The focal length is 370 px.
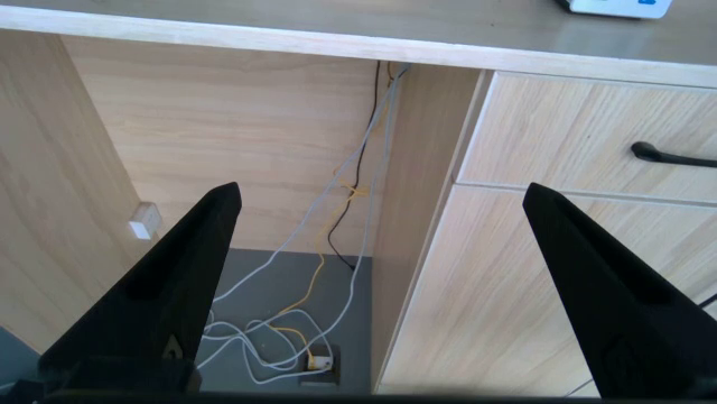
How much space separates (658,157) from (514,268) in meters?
0.222

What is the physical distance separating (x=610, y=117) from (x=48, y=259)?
1093mm

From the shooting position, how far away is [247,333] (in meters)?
1.163

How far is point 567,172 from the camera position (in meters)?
0.375

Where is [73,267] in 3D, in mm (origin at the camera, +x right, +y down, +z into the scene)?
(-719, 138, 931)

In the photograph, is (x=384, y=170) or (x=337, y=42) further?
(x=384, y=170)

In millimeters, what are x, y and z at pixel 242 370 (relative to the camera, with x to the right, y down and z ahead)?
(-348, 464, 1098)

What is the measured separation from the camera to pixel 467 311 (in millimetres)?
590

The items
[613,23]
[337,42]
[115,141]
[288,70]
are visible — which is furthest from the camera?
[115,141]

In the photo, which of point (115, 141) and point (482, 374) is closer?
point (482, 374)

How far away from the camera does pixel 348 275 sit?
129.6 cm

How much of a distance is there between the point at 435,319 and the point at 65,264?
0.890 meters

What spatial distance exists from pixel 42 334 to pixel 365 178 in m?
0.868

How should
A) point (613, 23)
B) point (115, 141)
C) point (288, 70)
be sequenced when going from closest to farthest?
1. point (613, 23)
2. point (288, 70)
3. point (115, 141)

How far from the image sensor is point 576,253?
0.101 meters

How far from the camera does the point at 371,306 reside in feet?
4.042

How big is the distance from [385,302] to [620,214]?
572 millimetres

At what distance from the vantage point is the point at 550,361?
69.1 cm

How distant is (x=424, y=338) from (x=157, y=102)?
83.9cm

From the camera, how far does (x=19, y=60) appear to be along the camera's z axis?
742 millimetres

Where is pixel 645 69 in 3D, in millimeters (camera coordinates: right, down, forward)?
(210, -106, 277)

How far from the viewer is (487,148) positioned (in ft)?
1.220

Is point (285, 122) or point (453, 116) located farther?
point (285, 122)
